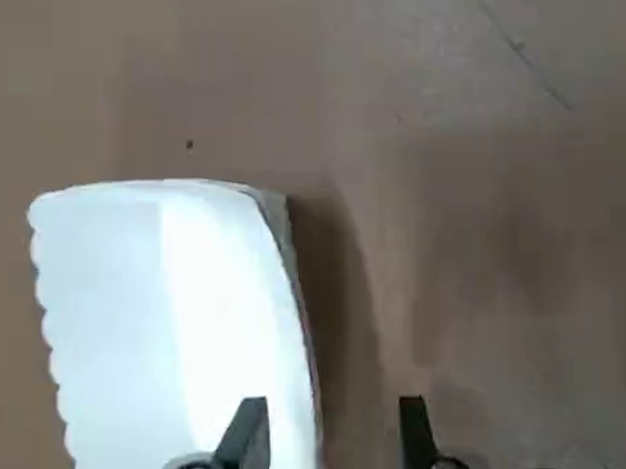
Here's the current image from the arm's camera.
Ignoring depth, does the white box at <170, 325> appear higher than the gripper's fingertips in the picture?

Yes.

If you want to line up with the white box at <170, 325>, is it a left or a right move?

I'm going with left.

